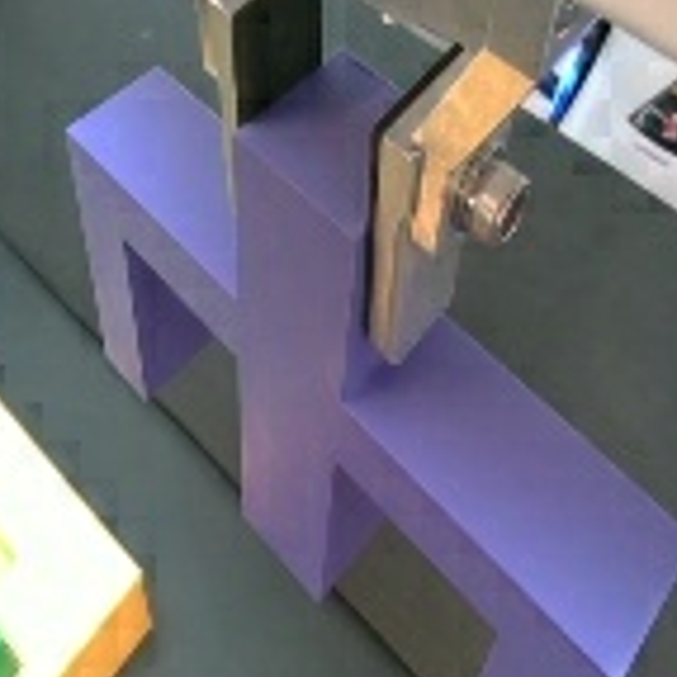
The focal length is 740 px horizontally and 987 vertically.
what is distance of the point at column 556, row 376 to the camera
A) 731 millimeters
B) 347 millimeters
B)
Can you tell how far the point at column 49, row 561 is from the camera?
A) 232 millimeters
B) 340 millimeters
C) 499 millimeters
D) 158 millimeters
B)
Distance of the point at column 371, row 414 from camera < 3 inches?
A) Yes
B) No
B)
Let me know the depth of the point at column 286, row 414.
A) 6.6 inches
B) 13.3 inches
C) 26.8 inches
A)
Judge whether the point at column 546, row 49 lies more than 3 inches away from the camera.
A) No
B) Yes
B)
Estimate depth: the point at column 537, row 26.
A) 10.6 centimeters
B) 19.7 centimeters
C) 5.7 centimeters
A)
